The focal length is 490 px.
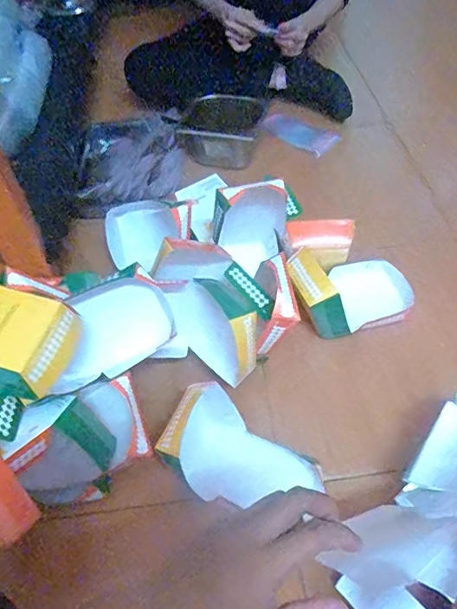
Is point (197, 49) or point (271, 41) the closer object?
point (271, 41)

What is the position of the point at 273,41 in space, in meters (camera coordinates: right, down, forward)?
(0.100, -0.594, 1.094)

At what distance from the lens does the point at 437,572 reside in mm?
356

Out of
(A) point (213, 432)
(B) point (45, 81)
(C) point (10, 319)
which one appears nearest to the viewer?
(C) point (10, 319)

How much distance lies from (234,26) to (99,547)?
1051mm

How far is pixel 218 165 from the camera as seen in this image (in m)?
1.070

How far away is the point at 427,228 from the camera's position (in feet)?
3.203

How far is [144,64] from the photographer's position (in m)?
1.224

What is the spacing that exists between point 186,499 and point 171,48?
110.5 cm

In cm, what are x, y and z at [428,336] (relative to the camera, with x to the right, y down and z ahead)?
(31.3, 5.1, 75.9)

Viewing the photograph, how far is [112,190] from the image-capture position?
3.189 feet

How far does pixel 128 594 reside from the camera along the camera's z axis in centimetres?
55.1

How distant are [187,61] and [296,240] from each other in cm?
70.0

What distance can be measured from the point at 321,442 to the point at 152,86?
0.964m

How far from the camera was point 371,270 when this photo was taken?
32.80 inches

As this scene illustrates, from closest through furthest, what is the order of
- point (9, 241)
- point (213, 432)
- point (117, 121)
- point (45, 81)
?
point (213, 432)
point (9, 241)
point (45, 81)
point (117, 121)

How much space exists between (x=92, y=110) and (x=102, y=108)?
0.107 feet

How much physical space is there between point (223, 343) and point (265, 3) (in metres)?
0.863

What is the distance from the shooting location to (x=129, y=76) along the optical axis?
1214 mm

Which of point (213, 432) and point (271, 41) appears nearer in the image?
point (213, 432)

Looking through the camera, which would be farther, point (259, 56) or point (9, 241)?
point (259, 56)

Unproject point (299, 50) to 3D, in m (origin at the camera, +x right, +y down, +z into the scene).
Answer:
(0.164, -0.583, 1.114)

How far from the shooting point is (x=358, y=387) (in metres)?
0.724
